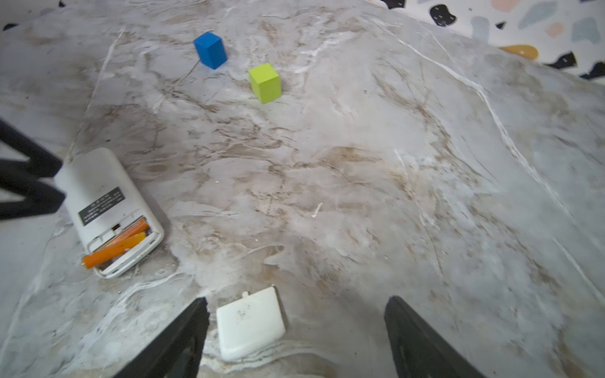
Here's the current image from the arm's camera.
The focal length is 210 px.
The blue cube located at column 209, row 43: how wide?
About 3.7 cm, judging by the image.
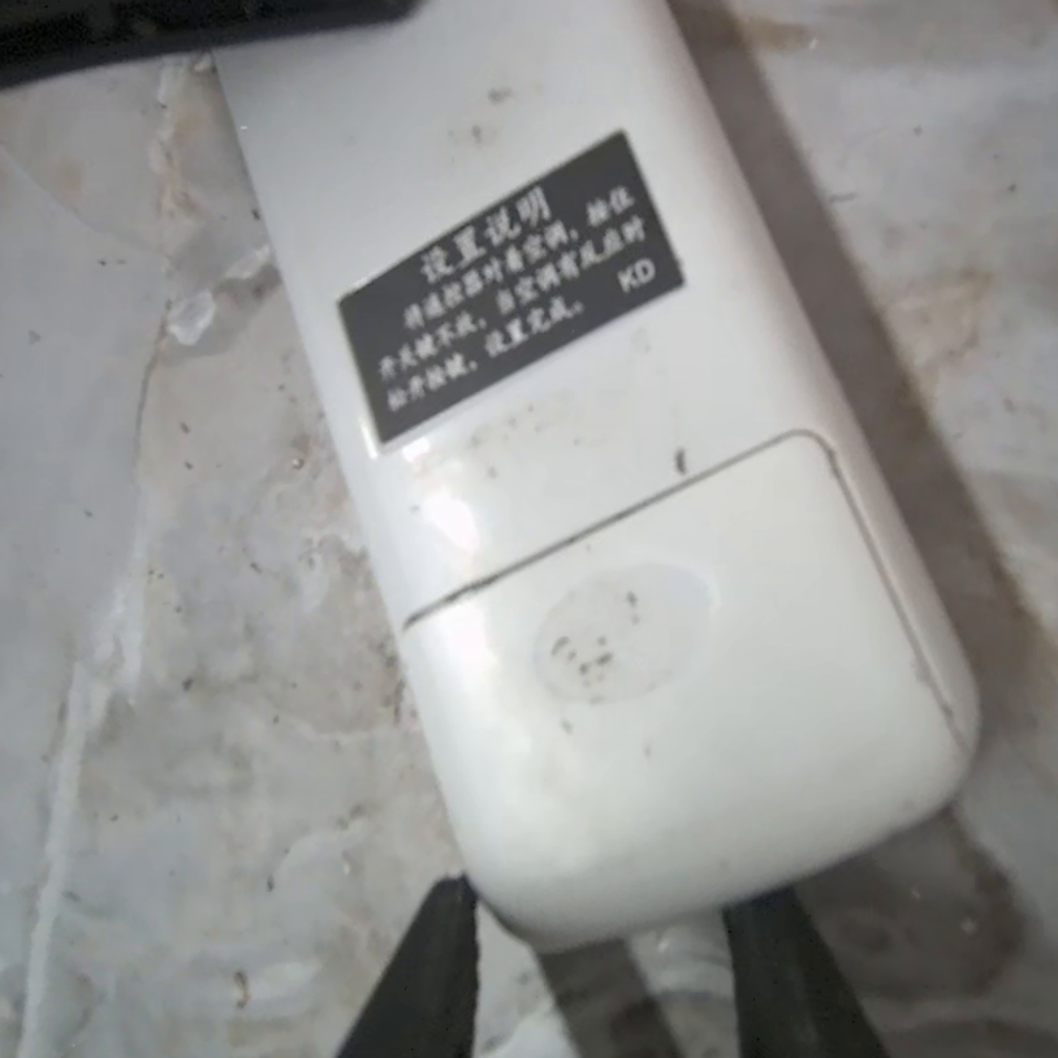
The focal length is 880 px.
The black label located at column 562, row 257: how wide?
About 1.6 cm, judging by the image.
